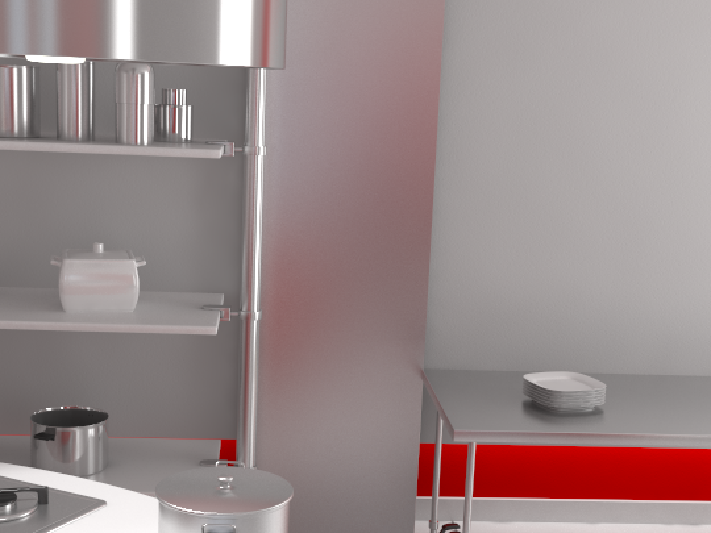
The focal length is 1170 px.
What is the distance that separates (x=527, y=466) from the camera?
4.45m

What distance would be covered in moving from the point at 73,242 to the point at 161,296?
1.20 ft

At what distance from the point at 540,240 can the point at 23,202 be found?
1738mm

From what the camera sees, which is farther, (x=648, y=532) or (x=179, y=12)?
(x=648, y=532)

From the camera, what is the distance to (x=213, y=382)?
401 centimetres

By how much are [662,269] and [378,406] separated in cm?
110

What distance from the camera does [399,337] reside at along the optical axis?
3.95m

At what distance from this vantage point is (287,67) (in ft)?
12.4

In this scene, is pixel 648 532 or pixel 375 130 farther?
pixel 648 532

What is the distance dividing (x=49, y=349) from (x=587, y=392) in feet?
5.88

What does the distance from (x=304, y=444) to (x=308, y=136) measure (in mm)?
1047

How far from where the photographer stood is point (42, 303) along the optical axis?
3611mm

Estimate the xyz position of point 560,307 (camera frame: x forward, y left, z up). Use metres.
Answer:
(4.05, -0.71, -0.14)

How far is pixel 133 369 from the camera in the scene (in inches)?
157

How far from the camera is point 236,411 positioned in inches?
159

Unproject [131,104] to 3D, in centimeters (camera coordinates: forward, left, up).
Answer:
(333, 63, 46)

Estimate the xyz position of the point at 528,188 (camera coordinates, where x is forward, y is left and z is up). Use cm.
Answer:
(398, -59, 26)

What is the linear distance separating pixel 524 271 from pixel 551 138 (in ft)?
1.51

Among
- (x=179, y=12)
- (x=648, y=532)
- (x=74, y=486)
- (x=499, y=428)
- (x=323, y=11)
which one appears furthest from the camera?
(x=648, y=532)

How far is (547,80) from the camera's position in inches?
154

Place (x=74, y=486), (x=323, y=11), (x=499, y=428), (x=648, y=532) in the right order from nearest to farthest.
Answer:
1. (x=74, y=486)
2. (x=499, y=428)
3. (x=323, y=11)
4. (x=648, y=532)

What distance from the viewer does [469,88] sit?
154 inches

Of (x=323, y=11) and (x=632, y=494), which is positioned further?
(x=632, y=494)
